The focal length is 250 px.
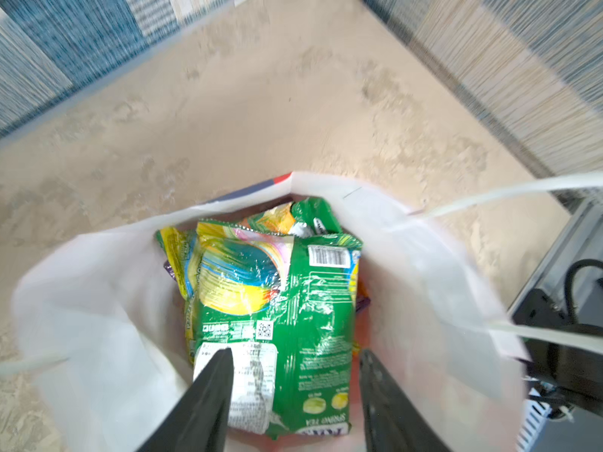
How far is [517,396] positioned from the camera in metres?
0.13

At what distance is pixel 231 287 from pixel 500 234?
490 millimetres

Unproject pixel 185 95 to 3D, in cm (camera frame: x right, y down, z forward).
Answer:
(-20.0, -21.0, 42.3)

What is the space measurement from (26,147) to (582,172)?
94.4 centimetres

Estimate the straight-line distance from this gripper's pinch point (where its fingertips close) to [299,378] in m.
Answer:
0.10

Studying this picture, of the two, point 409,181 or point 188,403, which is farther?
point 409,181

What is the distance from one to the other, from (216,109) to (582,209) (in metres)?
0.70

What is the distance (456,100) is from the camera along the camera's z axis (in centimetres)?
50.2

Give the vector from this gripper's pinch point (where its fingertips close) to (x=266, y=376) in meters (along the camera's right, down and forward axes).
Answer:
(-0.021, 0.049, 0.081)

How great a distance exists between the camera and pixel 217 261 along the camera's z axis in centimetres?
17.5

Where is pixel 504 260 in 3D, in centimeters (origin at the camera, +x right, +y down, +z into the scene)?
(34.8, 5.5, 44.8)

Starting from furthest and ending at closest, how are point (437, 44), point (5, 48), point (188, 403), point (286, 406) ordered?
point (437, 44) > point (5, 48) > point (286, 406) > point (188, 403)

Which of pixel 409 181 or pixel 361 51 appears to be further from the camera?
pixel 361 51

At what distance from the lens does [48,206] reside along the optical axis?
0.36 m

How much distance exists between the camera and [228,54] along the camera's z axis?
1.476 feet

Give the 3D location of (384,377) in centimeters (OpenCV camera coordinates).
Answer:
(2.6, 4.4, 8.1)

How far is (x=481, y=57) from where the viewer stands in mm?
471

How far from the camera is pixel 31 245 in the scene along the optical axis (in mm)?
345

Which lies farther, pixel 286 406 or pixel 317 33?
pixel 317 33

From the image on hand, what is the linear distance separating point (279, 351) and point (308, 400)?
38mm

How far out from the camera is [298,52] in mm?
472

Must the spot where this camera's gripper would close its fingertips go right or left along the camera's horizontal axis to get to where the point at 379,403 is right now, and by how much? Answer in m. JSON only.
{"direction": "right", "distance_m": 0.028}

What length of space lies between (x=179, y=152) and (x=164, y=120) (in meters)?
0.06

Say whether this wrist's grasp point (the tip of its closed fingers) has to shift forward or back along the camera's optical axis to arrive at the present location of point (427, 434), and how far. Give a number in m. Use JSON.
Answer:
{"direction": "back", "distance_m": 0.033}

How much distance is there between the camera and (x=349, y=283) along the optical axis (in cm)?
19.8

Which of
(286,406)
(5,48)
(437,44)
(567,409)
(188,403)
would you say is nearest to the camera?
(188,403)

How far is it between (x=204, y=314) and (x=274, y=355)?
55mm
